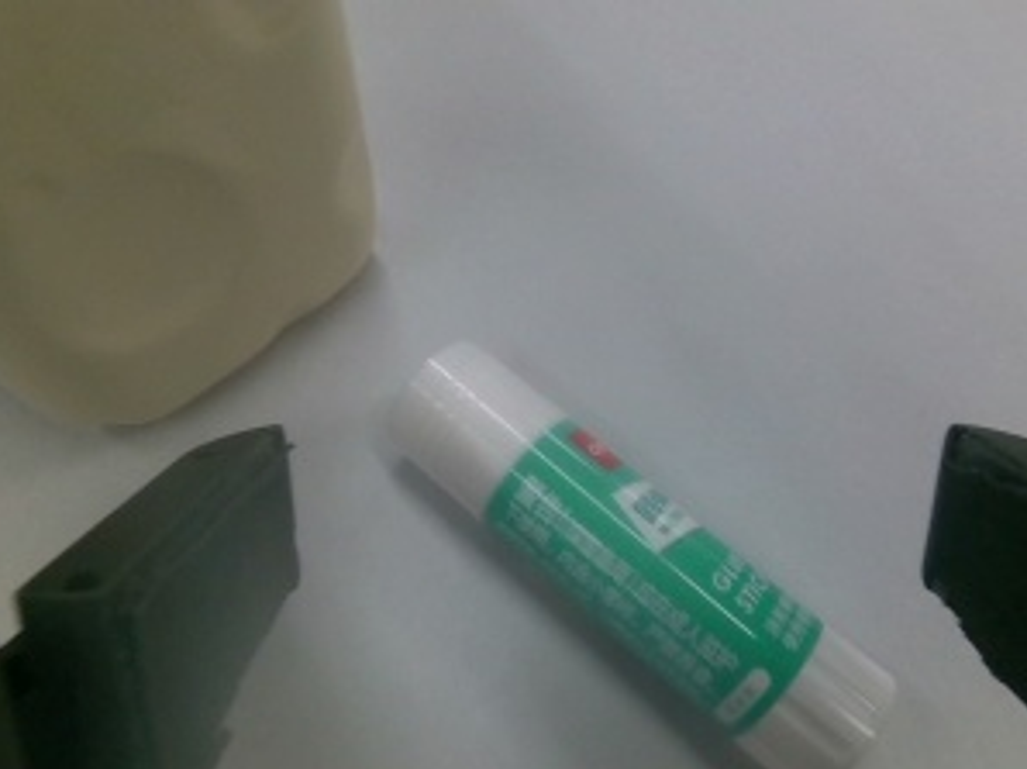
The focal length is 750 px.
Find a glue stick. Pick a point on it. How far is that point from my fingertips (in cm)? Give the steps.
Where the fingertips would meet: at (602, 457), depth ≈ 11.2 cm
Glue stick: at (739, 646), depth ≈ 11.7 cm
Ahead = object depth − fingertip depth = 11.7 − 11.2 = 0.5 cm
Right of the fingertips ≈ 2.2 cm
Down from the fingertips ≈ 3.0 cm
Straight-line distance = √(ahead² + right² + down²) = √(0.5² + 2.2² + 3.0²) = 3.8 cm
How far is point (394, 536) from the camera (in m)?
0.147
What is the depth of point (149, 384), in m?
0.137
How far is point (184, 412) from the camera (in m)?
0.156
